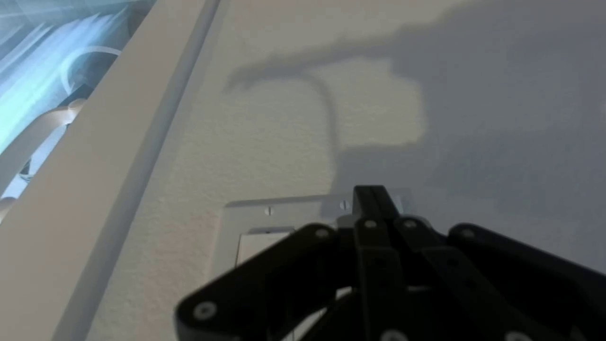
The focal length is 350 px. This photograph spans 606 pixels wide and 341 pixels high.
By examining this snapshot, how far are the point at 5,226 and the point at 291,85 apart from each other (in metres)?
0.23

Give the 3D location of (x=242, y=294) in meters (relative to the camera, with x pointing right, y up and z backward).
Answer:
(-0.017, -0.032, -0.091)

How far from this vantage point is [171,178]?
0.25 m

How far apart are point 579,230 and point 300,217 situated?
153mm

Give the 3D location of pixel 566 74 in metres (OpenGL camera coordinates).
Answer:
(0.210, 0.078, -0.280)

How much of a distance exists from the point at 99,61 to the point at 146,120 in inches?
42.88

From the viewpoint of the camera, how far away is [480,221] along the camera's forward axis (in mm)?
199

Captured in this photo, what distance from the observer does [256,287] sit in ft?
0.31

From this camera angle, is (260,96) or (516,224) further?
(260,96)

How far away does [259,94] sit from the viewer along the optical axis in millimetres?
313

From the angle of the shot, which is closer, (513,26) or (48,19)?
(513,26)

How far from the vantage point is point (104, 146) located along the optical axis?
26.5 centimetres

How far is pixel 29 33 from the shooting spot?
3.935 ft

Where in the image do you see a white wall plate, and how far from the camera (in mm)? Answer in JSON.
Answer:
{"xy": [303, 208], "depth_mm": 215}

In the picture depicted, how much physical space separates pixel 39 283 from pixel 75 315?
31mm

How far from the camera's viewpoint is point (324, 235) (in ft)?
0.39

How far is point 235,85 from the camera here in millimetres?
327

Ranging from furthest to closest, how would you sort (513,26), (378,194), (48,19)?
(48,19) → (513,26) → (378,194)
